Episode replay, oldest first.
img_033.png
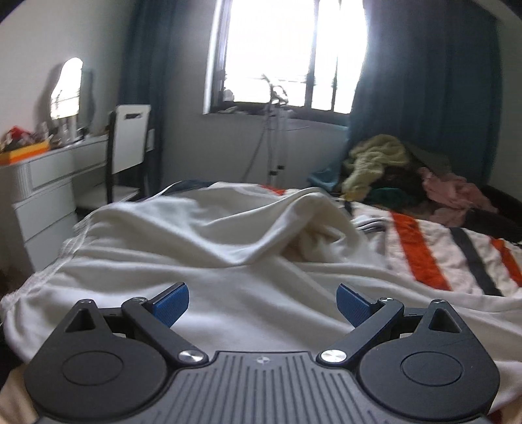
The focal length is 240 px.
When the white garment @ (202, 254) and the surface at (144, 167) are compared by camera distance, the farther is the surface at (144, 167).
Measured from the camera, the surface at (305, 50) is 5 feet away.
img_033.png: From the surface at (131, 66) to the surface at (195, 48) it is 2 feet.
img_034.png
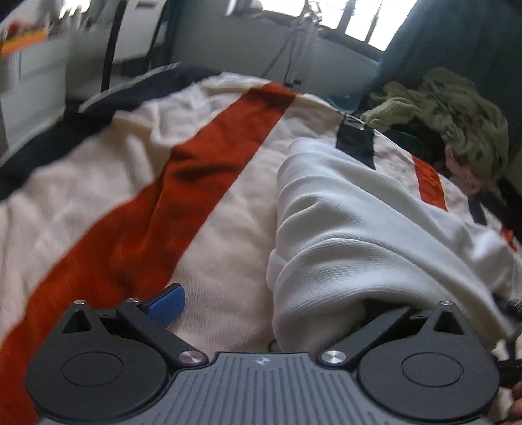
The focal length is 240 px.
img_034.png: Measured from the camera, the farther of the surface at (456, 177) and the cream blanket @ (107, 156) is the surface at (456, 177).
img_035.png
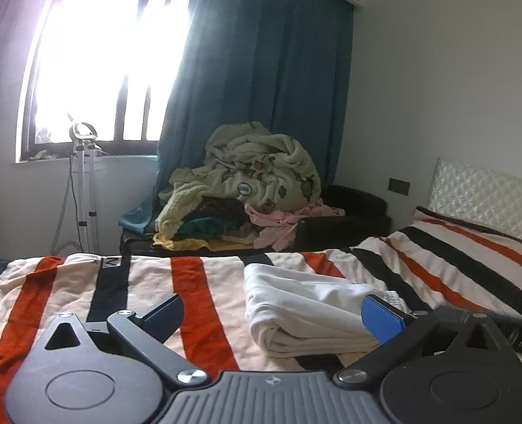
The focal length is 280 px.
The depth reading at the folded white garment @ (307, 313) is 2 feet.
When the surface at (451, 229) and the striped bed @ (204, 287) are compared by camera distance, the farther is the surface at (451, 229).
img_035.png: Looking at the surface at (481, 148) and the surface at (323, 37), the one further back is the surface at (323, 37).
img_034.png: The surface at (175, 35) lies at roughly 4 feet from the camera.
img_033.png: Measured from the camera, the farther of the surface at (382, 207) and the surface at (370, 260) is the surface at (382, 207).
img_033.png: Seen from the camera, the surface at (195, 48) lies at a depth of 5 feet.
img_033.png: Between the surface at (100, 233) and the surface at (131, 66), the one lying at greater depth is the surface at (131, 66).
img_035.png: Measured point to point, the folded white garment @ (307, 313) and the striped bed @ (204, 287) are 1 foot apart.
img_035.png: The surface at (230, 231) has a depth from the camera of 5 feet.
